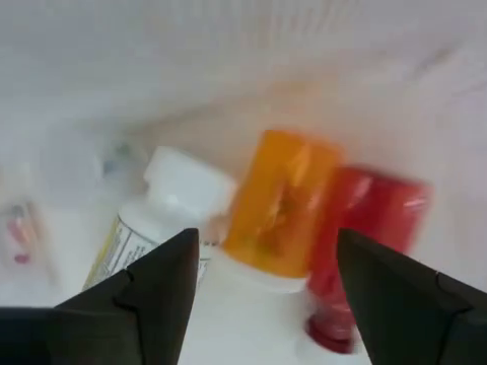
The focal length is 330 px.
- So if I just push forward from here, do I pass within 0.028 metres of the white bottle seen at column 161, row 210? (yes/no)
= no
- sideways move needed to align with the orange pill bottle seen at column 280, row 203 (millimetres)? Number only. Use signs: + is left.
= -15
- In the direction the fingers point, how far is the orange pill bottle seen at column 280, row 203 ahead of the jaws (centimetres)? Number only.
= 4.8
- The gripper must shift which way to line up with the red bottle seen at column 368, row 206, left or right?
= right
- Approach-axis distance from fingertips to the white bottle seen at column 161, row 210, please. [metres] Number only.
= 0.043
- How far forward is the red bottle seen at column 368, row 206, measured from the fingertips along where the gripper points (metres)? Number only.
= 0.045
